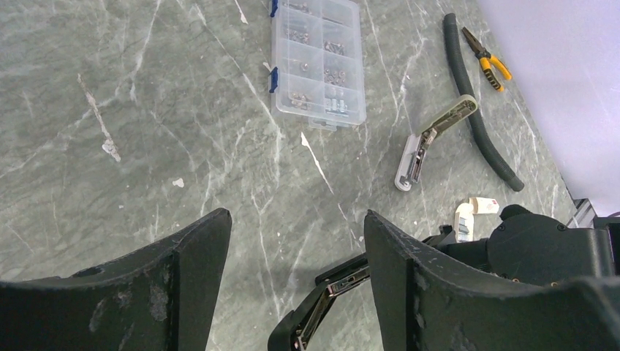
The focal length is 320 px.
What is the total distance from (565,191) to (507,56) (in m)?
0.361

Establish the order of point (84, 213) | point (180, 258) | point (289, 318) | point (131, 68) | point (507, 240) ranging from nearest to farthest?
point (180, 258) → point (507, 240) → point (289, 318) → point (84, 213) → point (131, 68)

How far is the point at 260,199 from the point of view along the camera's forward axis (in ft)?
1.333

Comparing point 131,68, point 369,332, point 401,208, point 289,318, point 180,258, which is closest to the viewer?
point 180,258

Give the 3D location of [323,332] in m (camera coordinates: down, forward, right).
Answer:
(0.201, 0.407, 0.019)

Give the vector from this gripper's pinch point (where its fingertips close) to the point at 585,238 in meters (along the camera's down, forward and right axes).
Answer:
(0.022, 0.056, 0.187)

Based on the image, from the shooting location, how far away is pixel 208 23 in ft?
1.388

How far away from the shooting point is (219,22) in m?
0.431

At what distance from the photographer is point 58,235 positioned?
1.006 feet

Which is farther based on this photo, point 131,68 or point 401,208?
point 401,208

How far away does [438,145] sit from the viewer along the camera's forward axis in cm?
57.8

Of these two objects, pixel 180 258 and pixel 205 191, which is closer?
pixel 180 258

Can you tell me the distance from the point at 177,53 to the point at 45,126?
0.166 m

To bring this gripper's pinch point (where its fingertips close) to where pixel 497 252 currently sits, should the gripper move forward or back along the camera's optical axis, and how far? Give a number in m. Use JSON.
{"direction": "forward", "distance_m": 0.085}

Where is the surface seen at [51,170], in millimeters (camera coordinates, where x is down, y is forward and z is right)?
(-7, 314, -260)

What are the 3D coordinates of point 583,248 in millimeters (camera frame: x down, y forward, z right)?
(47, 203, 179)

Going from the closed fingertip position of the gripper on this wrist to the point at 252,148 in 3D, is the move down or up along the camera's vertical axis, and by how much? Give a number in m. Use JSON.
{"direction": "up", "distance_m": 0.056}

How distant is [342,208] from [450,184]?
0.237m

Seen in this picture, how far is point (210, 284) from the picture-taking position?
120 millimetres

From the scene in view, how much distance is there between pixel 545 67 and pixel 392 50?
1.450 feet

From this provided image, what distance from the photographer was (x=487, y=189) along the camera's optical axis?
616mm

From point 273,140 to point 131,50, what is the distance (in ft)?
0.661

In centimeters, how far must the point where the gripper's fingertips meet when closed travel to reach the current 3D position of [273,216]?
26.5

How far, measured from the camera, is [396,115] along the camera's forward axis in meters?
0.547

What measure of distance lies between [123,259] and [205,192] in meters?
0.302

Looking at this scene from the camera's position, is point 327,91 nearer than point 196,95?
No

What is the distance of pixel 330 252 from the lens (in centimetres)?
43.6
